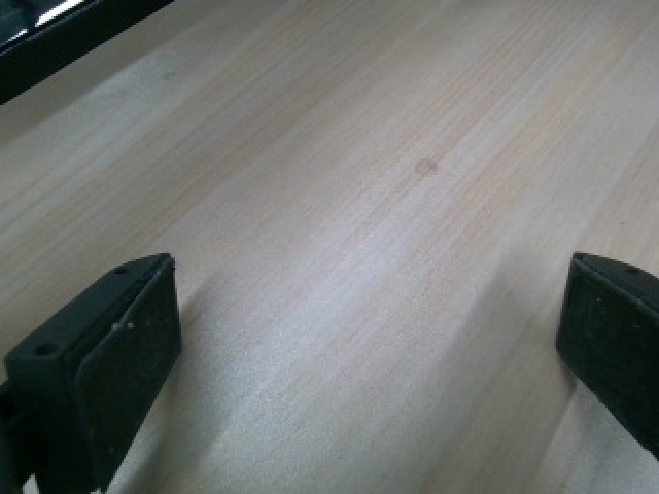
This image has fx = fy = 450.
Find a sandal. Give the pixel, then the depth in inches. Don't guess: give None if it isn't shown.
None
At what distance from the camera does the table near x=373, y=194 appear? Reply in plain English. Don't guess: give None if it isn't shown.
I'd estimate 4.7 inches.
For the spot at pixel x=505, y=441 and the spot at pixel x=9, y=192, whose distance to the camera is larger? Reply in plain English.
The spot at pixel x=9, y=192 is further.
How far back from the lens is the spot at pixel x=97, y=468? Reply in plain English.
It's about 2.4 inches away.
